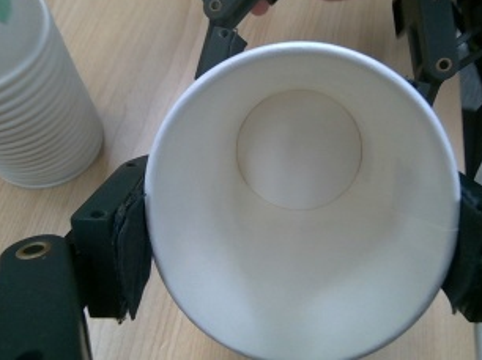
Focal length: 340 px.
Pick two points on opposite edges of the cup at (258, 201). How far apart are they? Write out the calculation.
True size ≈ 7.1 cm
Edges: (147, 201), (459, 201)
Size in pixels = 459 - 147 = 312 px
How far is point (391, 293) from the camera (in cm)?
8.6
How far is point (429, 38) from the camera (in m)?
0.12
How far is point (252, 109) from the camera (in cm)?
13.5
